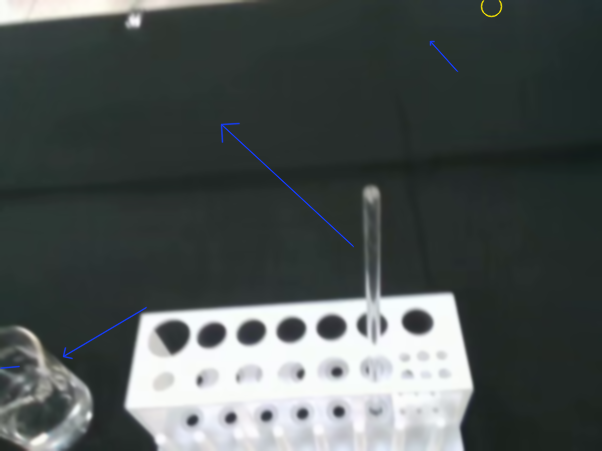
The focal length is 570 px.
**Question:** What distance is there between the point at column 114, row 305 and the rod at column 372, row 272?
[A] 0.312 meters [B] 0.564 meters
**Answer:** [A] 0.312 meters

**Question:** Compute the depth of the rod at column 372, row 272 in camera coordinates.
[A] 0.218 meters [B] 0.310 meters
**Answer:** [B] 0.310 meters

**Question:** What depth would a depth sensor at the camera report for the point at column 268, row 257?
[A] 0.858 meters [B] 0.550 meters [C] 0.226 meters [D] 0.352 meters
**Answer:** [B] 0.550 meters

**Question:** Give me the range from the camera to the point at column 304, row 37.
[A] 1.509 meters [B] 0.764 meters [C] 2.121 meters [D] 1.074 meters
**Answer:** [B] 0.764 meters

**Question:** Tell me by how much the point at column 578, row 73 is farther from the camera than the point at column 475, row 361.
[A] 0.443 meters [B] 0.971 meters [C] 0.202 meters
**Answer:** [C] 0.202 meters

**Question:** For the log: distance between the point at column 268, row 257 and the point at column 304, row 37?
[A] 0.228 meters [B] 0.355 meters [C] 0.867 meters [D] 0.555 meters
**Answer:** [B] 0.355 meters

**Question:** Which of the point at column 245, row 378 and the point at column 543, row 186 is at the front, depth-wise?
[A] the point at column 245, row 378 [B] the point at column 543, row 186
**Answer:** [A] the point at column 245, row 378

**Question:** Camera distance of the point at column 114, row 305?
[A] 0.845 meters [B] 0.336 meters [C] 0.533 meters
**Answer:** [C] 0.533 meters

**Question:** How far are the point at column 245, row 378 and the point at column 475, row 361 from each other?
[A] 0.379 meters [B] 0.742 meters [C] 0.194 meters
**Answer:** [C] 0.194 meters

